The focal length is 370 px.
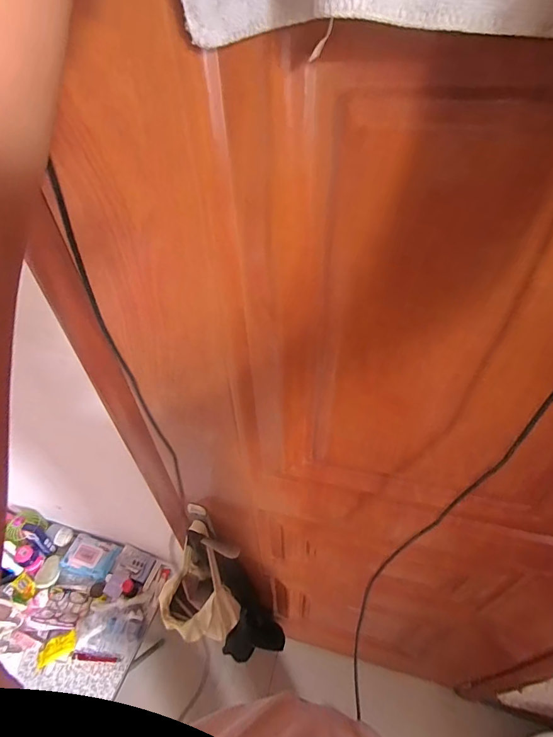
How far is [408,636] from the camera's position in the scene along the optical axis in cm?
97.9

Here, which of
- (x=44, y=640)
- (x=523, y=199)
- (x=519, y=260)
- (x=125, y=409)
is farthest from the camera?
(x=44, y=640)

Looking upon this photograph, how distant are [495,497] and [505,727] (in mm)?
1219

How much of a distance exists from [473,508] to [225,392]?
399mm

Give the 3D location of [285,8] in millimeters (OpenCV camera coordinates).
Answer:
(5, -216, 221)

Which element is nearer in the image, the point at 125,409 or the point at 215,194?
the point at 215,194

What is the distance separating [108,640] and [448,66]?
132.7 centimetres

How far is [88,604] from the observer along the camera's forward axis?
1.091 m

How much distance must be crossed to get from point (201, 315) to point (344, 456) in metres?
0.285

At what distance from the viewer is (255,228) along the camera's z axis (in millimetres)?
332

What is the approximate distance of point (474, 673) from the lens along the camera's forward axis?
1090 millimetres

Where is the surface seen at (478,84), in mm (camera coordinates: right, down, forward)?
(127, -178, 232)

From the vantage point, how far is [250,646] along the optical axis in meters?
1.162

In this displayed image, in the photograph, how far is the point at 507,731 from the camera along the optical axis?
1.148 m

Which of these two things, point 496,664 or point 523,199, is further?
point 496,664

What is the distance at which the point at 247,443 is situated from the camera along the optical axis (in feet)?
1.850

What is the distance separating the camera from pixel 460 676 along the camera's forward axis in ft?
3.641

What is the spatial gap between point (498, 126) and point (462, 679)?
147.0 cm

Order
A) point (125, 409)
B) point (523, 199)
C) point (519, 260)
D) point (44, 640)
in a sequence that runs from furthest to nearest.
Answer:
point (44, 640)
point (125, 409)
point (519, 260)
point (523, 199)

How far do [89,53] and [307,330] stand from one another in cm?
27.8

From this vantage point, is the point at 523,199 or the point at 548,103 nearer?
the point at 548,103

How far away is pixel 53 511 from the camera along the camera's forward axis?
112.1 centimetres

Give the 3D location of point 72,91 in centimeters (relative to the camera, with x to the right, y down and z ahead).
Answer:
(-15.7, -21.4, 28.6)
